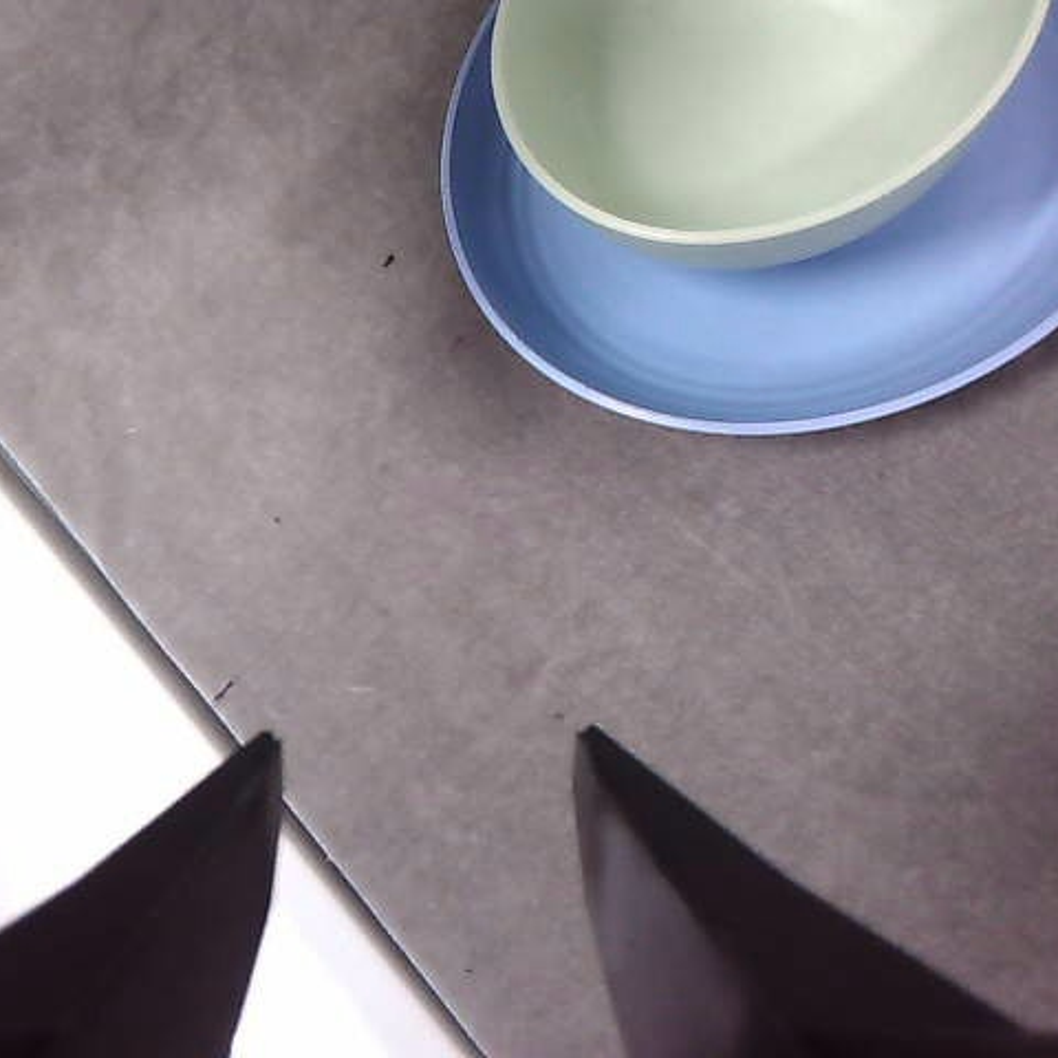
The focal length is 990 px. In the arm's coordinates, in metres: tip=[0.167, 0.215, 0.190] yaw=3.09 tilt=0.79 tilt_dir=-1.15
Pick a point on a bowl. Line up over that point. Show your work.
Bowl: at (730, 133)
Going straight down, the gripper lands at: (679, 814)
Error right in the image ≈ 0.032 m
Error up in the image ≈ 0.201 m
Image right, in the arm's axes = (cos(yaw), sin(yaw)) = (cos(3.09), sin(3.09)) = (-0.999, 0.052)
Image up, in the arm's axes = (-sin(yaw), cos(yaw)) = (-0.052, -0.999)
Move = error right × image right + error up × image up = 0.032 × (-0.999, 0.052) + 0.201 × (-0.052, -0.999) = (-0.042, -0.199) m
New position = tip + move = (0.167, 0.215) + (-0.042, -0.199) = (0.125, 0.016) m
Length of the move = √((-0.042)² + (-0.199)²) = 0.203 m
Lined up to begin with (within 0.02 m)? 0.203 ≥ 0.02, so no
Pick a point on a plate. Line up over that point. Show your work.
Plate: at (873, 329)
Going straight down, the gripper lands at: (679, 814)
Error right in the image ≈ 0.063 m
Error up in the image ≈ 0.126 m
Image right, in the arm's axes = (cos(yaw), sin(yaw)) = (cos(3.09), sin(3.09)) = (-0.999, 0.052)
Image up, in the arm's axes = (-sin(yaw), cos(yaw)) = (-0.052, -0.999)
Move = error right × image right + error up × image up = 0.063 × (-0.999, 0.052) + 0.126 × (-0.052, -0.999) = (-0.069, -0.123) m
New position = tip + move = (0.167, 0.215) + (-0.069, -0.123) = (0.098, 0.092) m
Length of the move = √((-0.069)² + (-0.123)²) = 0.141 m
Lined up to begin with (within 0.02 m)? 0.141 ≥ 0.02, so no
